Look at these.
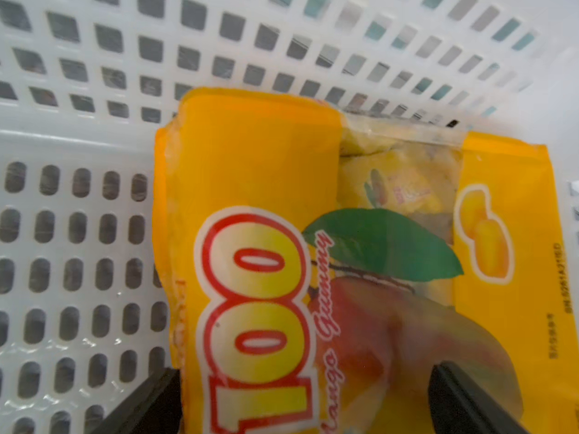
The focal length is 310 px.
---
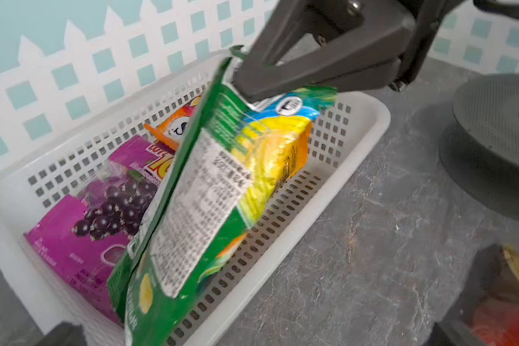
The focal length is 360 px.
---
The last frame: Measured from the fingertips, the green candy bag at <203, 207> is seventy-two millimetres away.
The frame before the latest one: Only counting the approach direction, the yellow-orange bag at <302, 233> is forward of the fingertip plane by nineteen millimetres.
